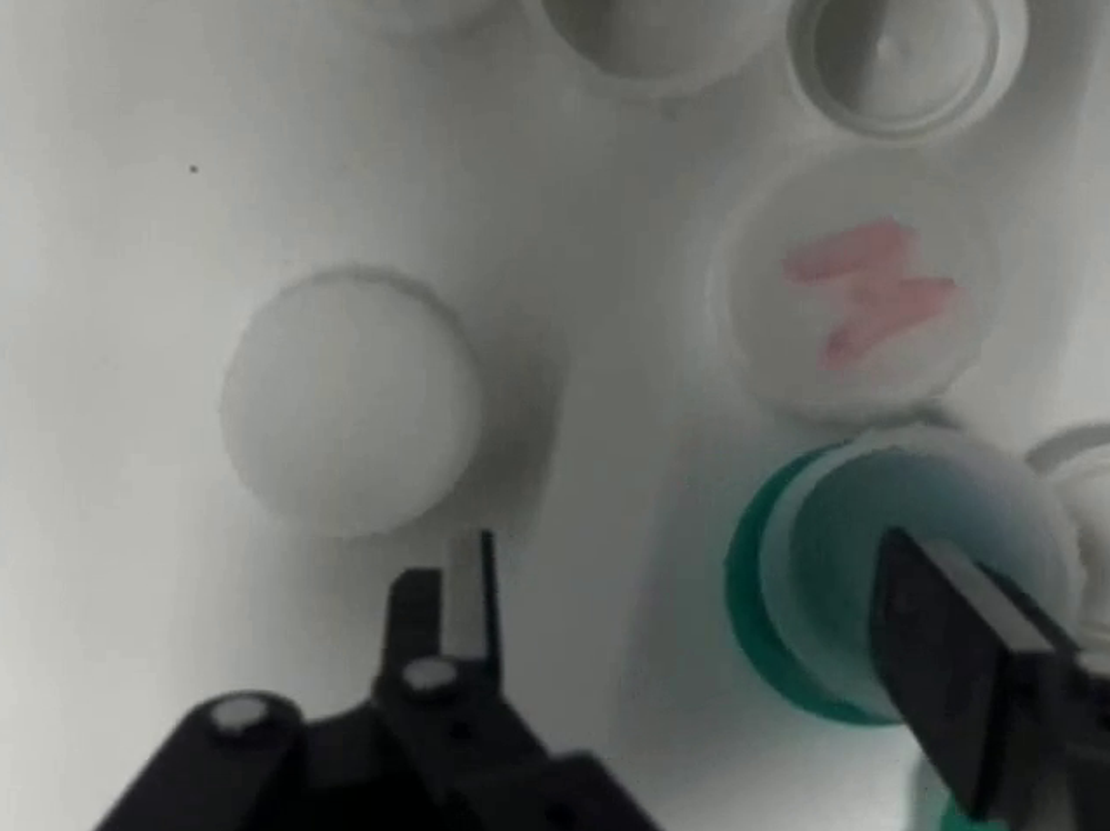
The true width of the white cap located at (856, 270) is 40 mm.
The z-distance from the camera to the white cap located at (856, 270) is 169 mm.
